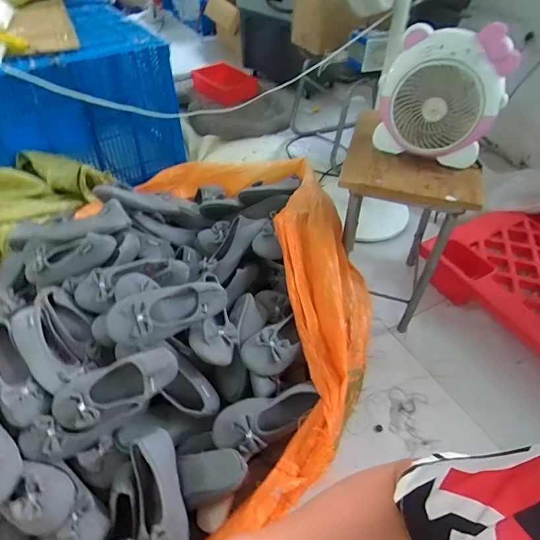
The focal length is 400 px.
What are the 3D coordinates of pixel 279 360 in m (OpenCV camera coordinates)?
(0.019, 0.182, 0.804)

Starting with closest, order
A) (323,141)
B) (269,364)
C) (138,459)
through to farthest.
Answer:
(138,459) < (269,364) < (323,141)

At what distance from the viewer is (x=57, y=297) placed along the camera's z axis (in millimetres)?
869

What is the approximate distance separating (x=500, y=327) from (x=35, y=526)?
1.25 m

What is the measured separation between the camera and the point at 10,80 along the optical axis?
1.25 metres

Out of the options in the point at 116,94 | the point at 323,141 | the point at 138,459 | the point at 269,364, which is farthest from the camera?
the point at 323,141

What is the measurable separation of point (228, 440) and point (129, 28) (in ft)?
5.38

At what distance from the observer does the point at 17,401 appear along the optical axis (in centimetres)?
74.4

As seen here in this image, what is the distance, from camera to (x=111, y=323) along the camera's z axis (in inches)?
30.86

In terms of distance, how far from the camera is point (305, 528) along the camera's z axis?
1.127 ft

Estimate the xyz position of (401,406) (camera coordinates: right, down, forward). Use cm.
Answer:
(34.5, 35.9, 105.1)

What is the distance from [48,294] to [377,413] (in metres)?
0.84

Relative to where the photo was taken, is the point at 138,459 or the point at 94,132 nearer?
the point at 138,459

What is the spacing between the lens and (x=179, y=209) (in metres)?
1.19

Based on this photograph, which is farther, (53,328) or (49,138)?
(49,138)

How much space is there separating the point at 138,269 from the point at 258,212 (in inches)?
18.29

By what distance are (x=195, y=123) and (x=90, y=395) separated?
1737mm

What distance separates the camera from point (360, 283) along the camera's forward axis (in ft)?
3.35

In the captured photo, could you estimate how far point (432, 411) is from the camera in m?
1.04

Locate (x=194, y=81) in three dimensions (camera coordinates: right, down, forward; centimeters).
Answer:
(-49.3, -122.9, 261.4)

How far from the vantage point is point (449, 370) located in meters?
1.24

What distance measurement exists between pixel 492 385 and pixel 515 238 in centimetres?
57.2

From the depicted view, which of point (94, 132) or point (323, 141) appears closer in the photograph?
point (94, 132)
